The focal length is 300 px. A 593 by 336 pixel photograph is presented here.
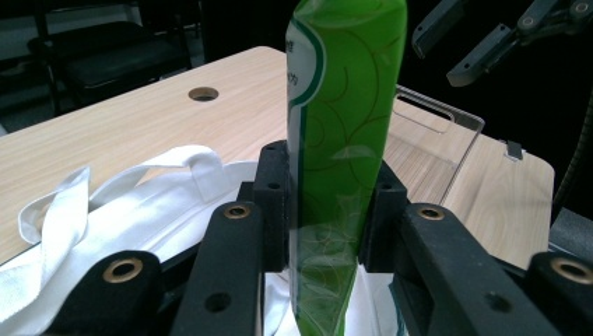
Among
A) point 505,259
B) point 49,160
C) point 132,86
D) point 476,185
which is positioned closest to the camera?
point 505,259

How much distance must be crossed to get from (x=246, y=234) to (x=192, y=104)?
1.491 ft

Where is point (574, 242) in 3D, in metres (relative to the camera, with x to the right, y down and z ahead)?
(1.004, 0.271, 1.092)

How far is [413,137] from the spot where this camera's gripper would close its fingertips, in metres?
0.405

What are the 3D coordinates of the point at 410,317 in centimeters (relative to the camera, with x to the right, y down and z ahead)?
(2.7, 3.6, 7.2)

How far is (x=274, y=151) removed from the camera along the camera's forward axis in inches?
4.26

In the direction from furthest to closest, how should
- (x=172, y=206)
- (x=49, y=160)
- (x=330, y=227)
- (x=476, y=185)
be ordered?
1. (x=476, y=185)
2. (x=49, y=160)
3. (x=172, y=206)
4. (x=330, y=227)

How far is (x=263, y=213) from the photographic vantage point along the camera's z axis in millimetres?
83

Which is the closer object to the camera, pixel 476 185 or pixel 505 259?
pixel 505 259

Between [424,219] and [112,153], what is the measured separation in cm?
40.2

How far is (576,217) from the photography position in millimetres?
1176

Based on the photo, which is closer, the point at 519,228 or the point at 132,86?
the point at 519,228

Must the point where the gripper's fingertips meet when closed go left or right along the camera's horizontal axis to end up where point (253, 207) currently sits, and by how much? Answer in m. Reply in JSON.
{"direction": "left", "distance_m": 0.021}

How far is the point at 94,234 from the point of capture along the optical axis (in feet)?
0.656

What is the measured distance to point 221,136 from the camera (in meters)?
0.427

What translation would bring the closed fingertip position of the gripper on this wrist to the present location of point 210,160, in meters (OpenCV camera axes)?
(-0.074, -0.008, 0.114)

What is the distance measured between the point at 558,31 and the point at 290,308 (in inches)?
9.97

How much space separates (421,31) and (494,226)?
0.270 metres

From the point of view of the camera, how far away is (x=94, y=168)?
0.355 metres

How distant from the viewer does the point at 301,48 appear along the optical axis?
0.062 m

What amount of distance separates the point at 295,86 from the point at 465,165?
44.3 centimetres

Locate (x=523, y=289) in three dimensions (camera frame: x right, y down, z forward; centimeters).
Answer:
(4.9, 2.6, 6.4)

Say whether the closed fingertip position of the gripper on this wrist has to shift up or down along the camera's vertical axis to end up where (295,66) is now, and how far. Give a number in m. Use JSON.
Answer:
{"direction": "up", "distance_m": 0.024}

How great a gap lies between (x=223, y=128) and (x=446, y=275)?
1.363 ft

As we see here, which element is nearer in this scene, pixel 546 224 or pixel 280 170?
pixel 280 170

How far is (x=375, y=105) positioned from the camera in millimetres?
66

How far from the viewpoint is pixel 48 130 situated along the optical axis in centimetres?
39.4
